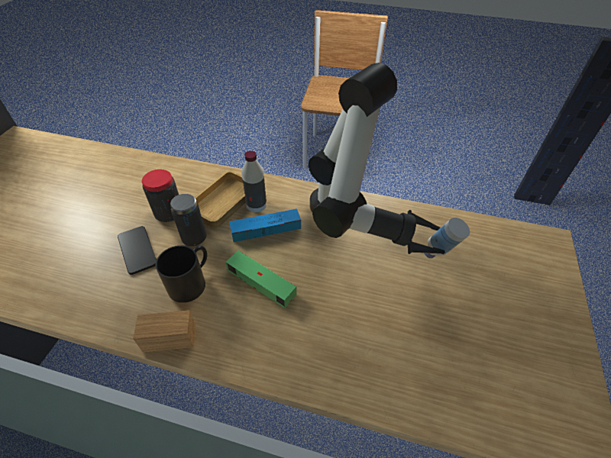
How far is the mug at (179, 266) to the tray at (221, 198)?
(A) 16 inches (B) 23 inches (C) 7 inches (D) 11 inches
(D)
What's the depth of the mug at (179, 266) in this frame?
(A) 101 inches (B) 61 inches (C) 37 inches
(C)
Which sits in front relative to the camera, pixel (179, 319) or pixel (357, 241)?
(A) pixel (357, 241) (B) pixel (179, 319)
(B)
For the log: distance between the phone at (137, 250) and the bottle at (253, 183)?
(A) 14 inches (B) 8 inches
(A)
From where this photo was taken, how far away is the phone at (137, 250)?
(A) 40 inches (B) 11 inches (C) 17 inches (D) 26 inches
(A)
